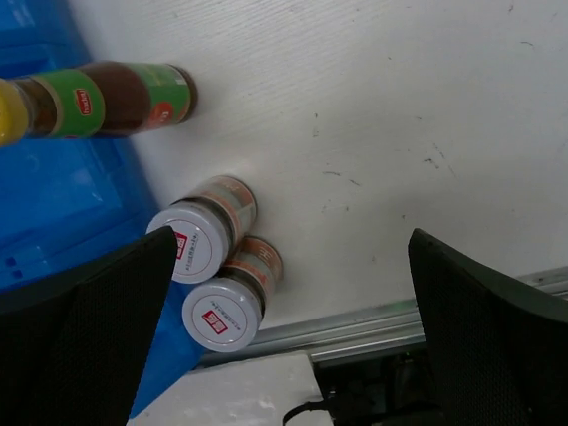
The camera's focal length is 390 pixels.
- Need the left-right offset of the blue bin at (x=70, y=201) wrt the fingertips. Answer in a sentence.
- In the left-right direction, the blue bin is displaced from the claw by 9.3 in to the left.
- Does the end effector need a leftward or rightward shift to align with the yellow cap? Answer in a sentence.
- The lateral correction needed for the yellow cap is to the left.
- How much does the wrist need to advance for the fingertips to be even with the blue bin? Answer in a sentence.
- Counting only the direction the gripper points, the blue bin is ahead of the jaw tips by 6.3 in.
